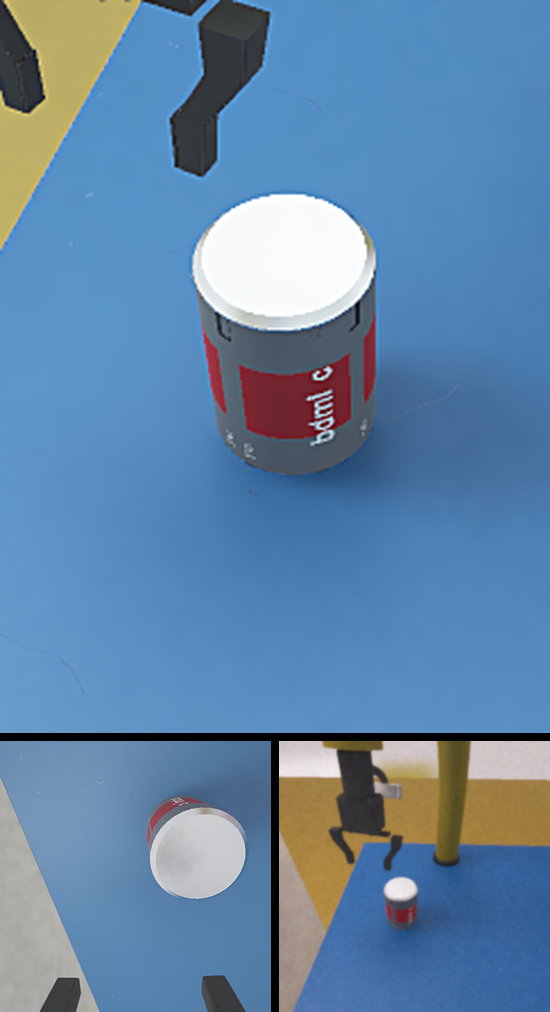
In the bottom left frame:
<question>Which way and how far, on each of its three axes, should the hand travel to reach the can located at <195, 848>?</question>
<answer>right: 0.040 metres; up: 0.052 metres; forward: 0.076 metres</answer>
